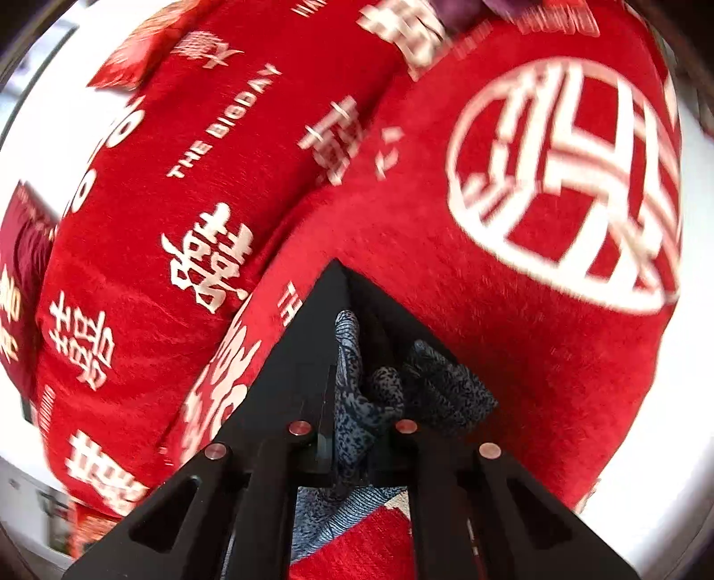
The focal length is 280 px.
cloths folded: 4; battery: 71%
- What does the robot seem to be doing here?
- Handling a patterned cloth
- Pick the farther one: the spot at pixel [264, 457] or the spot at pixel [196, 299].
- the spot at pixel [196, 299]
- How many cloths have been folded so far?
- 4 cloths have been folded so far.
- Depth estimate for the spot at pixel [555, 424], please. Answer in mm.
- 97 mm
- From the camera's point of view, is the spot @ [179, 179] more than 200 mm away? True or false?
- true
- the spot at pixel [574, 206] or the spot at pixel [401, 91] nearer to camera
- the spot at pixel [574, 206]
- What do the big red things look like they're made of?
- They look like they're made of soft, plush fabric.
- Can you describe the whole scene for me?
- A dark gripper is at a bunched grey-blue and black patterned cloth, with a plain black piece behind it. Around it are plump red cushions decorated with pale Chinese characters and English lettering. Bright white areas show at the edges of the view.
